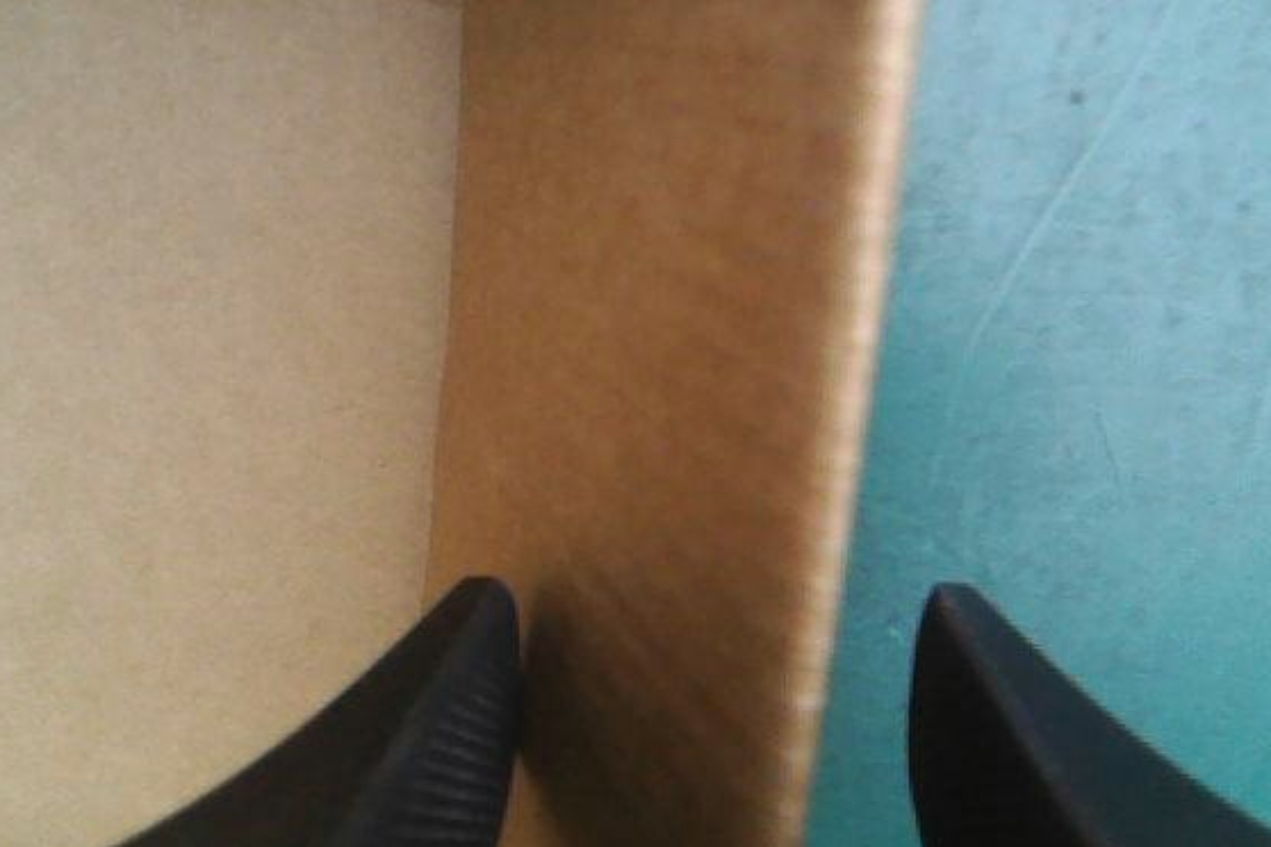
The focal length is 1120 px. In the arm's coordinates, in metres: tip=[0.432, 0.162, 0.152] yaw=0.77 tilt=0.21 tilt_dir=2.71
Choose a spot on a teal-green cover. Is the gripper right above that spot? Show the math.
Teal-green cover: pixel (1153, 413)
Going straight down, the gripper lands at: (715, 661)
Error right in the image ≈ 0.066 m
Error up in the image ≈ 0.016 m
Image right, in the arm's axes = (cos(yaw), sin(yaw)) = (cos(0.77), sin(0.77)) = (0.718, 0.696)
Image up, in the arm's axes = (-sin(yaw), cos(yaw)) = (-0.696, 0.718)
Move = error right × image right + error up × image up = 0.066 × (0.718, 0.696) + 0.016 × (-0.696, 0.718) = (0.036, 0.057) m
New position = tip + move = (0.432, 0.162) + (0.036, 0.057) = (0.468, 0.219) m
Length of the move = √(0.036² + 0.057²) = 0.067 m
Lined up (within 0.02 m)? 0.067 ≥ 0.02, so no
